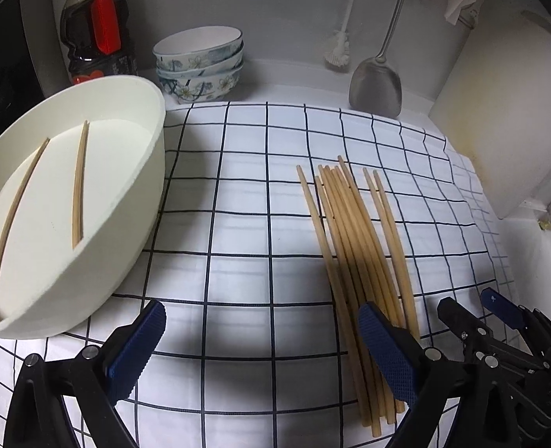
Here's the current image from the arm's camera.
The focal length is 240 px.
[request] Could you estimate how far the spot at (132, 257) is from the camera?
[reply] 14 cm
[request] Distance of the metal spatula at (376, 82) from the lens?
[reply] 28 cm
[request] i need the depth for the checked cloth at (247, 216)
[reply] 20 cm
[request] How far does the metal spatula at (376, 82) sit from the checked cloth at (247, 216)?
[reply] 27 cm
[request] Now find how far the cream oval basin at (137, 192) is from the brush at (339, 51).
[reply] 36 cm
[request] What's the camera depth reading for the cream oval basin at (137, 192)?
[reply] 12 cm
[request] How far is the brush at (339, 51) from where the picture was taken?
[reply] 30 cm
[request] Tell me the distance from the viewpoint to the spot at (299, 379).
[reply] 14 cm
